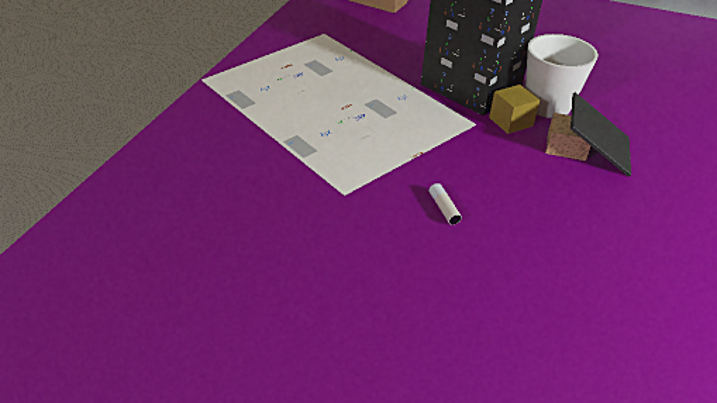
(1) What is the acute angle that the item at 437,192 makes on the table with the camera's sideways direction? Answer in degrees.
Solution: About 71°
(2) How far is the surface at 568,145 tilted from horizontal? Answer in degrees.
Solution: About 90°
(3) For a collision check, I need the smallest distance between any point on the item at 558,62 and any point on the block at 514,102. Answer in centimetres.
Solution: About 1.2 cm
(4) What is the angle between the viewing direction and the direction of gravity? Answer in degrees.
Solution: About 48°
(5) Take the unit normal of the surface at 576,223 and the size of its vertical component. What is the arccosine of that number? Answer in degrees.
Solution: About 0°
